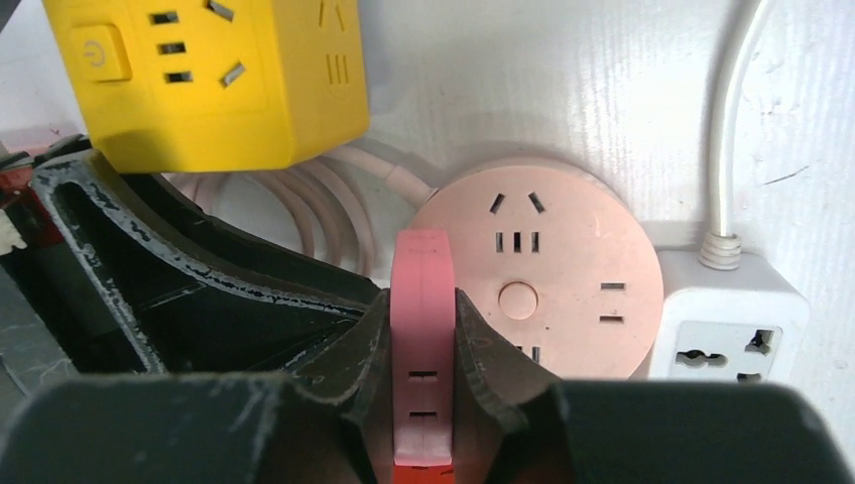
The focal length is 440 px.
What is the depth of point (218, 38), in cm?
9.9
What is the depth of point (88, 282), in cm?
10.3
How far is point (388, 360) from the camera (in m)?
0.10
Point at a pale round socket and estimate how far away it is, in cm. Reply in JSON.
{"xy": [557, 262], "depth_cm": 15.8}
